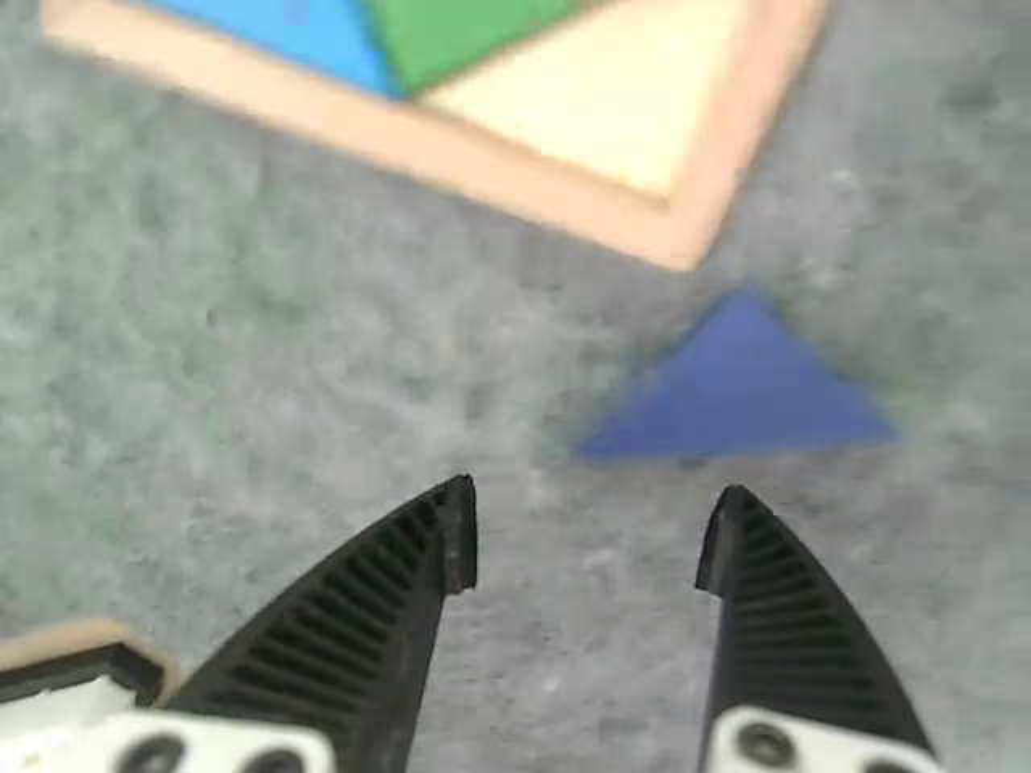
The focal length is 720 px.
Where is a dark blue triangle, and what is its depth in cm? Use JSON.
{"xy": [732, 395], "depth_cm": 15.7}
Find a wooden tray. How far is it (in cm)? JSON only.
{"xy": [516, 184], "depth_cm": 13.8}
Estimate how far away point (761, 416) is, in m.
0.159
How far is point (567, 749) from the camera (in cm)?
19.5
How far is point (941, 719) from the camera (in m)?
0.194
